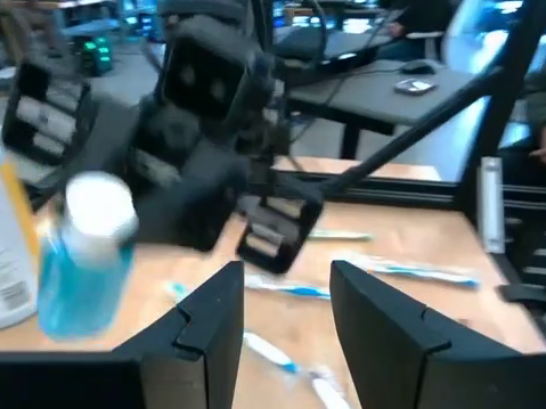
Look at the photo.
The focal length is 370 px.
[request] what depth is pixel (x=350, y=88) at
[1] 23.1 inches
[2] 76.0 inches
[3] 42.0 inches
[reply] [3]
[request] Let me know the depth of pixel (x=506, y=335).
[1] 17.1 inches
[2] 8.0 inches
[reply] [1]
[request] Pixel (x=325, y=107) — depth?
[1] 20.4 inches
[2] 38.3 inches
[3] 10.8 inches
[4] 72.2 inches
[reply] [2]
[request] Quick one: depth of pixel (x=280, y=371)?
[1] 9.9 inches
[2] 22.2 inches
[3] 14.9 inches
[4] 33.2 inches
[reply] [3]
[request] Say how far pixel (x=506, y=335) is from pixel (x=325, y=107).
[1] 47.4 inches
[2] 27.0 inches
[3] 15.4 inches
[reply] [2]
[request] What's the camera depth reading for pixel (x=81, y=141)?
[1] 17.3 inches
[2] 7.9 inches
[reply] [2]
[request] how far between pixel (x=280, y=371) and pixel (x=350, y=88)
[1] 20.8 inches
[2] 34.6 inches
[reply] [2]
[request] From the viewpoint of this shot, is pixel (x=522, y=246) under 10 inches away?
[1] Yes
[2] No
[reply] [2]
